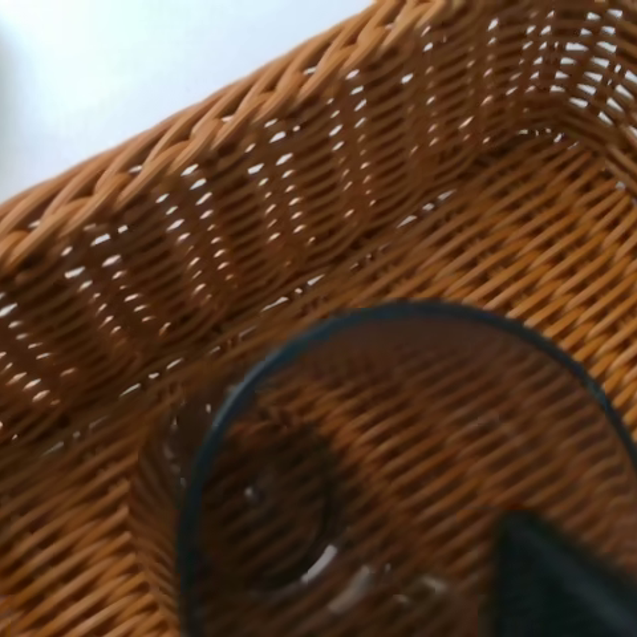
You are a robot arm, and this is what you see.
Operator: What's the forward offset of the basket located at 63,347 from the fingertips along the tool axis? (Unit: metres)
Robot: 0.074 m
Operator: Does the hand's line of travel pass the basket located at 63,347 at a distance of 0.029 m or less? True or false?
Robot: False
